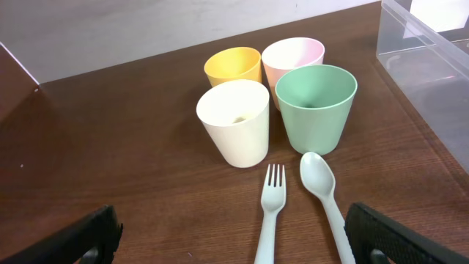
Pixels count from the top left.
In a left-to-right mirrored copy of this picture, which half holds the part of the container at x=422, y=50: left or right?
Left
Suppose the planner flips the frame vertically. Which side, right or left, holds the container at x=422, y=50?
Right
